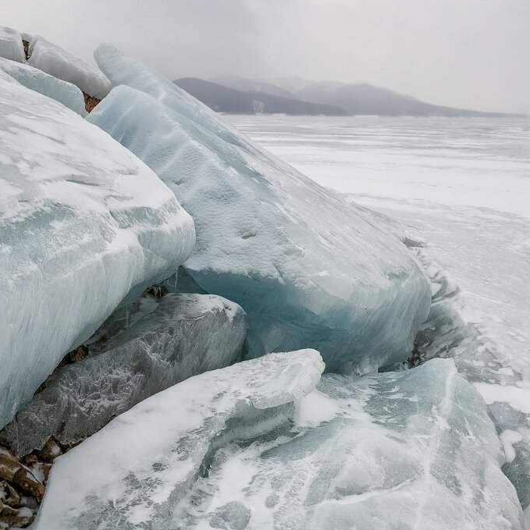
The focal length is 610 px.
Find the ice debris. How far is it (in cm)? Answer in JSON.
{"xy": [130, 370], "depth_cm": 205.5}
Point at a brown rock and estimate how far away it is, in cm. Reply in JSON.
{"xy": [10, 469], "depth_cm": 168.8}
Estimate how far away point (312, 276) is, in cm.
241.7
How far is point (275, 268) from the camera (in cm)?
242.3
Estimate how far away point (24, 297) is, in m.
1.590
